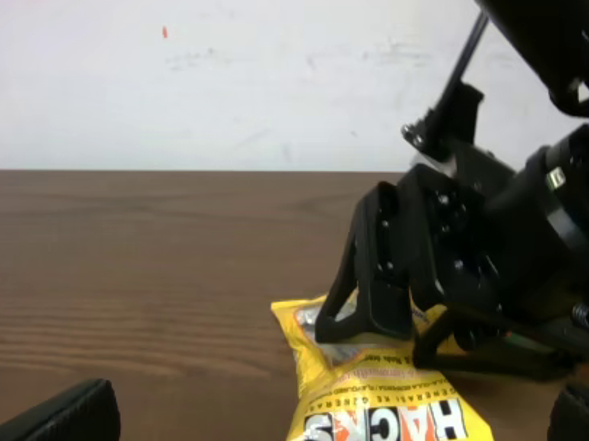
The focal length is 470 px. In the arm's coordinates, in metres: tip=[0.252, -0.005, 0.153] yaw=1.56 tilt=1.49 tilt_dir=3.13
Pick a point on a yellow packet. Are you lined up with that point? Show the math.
Yellow packet: pixel (386, 427)
Going straight down, the gripper lands: below the image
Error right in the image ≈ 0.032 m
Error up in the image ≈ 0.093 m
Image right, in the arm's axes = (cos(yaw), sin(yaw)) = (cos(1.56), sin(1.56)) = (0.011, 1.000)
Image up, in the arm's axes = (-sin(yaw), cos(yaw)) = (-1.000, 0.011)
Move = error right × image right + error up × image up = 0.032 × (0.011, 1.000) + 0.093 × (-1.000, 0.011) = (-0.093, 0.033) m
New position = tip + move = (0.252, -0.005) + (-0.093, 0.033) = (0.159, 0.028) m
Distance to move = √((-0.093)² + 0.033²) = 0.099 m
Lined up (within 0.02 m)? 0.099 ≥ 0.02, so no
